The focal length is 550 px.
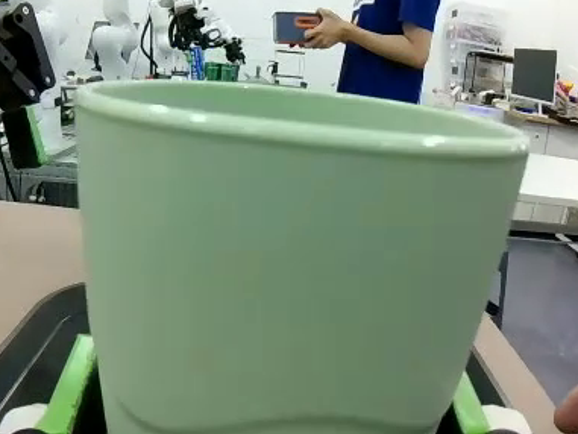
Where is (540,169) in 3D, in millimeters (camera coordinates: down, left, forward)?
(-106, -587, 1186)

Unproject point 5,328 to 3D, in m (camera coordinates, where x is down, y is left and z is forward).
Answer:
(0.071, 0.174, 0.303)

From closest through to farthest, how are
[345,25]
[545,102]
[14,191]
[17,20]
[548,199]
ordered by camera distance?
[17,20]
[548,199]
[14,191]
[345,25]
[545,102]

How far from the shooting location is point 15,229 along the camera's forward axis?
1.520 ft

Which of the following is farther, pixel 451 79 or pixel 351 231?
pixel 451 79

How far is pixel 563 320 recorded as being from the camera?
8.055 ft

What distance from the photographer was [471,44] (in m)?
4.675

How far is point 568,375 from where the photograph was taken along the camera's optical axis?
1967 mm

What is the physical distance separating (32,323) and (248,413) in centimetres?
26.1

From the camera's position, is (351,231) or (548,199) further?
(548,199)

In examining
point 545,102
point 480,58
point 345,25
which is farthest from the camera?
point 480,58

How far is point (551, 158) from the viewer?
1.385m

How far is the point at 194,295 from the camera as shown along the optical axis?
0.070 metres

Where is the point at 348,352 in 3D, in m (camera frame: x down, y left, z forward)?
(0.019, -0.008, 0.074)

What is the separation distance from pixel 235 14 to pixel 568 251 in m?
3.299

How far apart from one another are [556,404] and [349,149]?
2.084 m

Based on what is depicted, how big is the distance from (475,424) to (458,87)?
16.207 feet

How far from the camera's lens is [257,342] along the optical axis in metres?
0.072

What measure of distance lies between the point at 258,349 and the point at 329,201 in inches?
0.90

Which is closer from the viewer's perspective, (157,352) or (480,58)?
(157,352)

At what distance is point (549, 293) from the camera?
109.22 inches

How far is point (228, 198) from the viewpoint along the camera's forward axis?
0.211 ft

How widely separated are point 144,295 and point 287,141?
30mm
